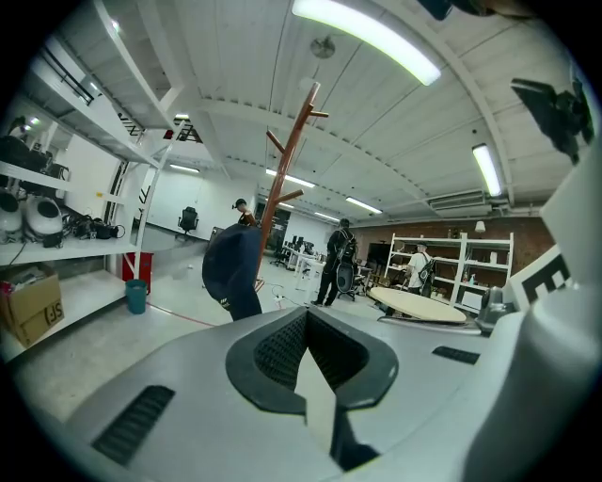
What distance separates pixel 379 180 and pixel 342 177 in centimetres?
86.8

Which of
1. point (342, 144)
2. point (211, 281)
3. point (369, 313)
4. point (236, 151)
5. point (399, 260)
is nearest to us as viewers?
point (211, 281)

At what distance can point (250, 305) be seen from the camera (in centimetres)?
28.4

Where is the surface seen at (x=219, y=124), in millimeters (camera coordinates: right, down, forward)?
(-1650, -2277, 2110)

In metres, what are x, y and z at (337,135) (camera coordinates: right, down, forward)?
(0.552, -1.693, 1.960)

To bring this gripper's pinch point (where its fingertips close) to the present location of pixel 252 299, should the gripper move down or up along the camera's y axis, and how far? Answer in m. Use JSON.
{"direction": "down", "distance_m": 0.078}

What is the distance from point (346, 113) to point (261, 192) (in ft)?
13.047

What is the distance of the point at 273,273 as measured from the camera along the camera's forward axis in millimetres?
3912

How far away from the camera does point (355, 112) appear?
1.438 metres

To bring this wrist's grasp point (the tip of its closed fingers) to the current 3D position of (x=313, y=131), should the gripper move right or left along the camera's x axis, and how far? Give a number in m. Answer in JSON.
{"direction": "right", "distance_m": 0.159}

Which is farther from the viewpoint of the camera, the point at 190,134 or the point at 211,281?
the point at 190,134

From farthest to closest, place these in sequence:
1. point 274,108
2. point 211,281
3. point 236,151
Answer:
point 236,151 > point 274,108 > point 211,281

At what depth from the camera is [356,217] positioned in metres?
5.079

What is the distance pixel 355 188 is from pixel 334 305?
296.4 centimetres

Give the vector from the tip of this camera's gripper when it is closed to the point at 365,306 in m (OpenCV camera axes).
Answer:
(1.361, 1.416, 2.694)

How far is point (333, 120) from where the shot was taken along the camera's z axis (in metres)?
1.694

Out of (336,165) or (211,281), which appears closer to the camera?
(211,281)

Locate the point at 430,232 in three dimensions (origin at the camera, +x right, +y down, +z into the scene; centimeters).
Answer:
(353.4, -21.1, 316.6)

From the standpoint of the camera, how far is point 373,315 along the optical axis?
236.0 centimetres

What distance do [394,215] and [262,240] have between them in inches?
202.07

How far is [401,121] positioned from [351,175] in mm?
1740

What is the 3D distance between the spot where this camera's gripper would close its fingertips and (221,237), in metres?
0.276

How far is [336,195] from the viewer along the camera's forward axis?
4.266 meters

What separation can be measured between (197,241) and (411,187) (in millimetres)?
6303

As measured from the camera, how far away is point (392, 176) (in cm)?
235.3

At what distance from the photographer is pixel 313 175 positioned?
353.0cm

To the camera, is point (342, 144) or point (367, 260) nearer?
point (342, 144)
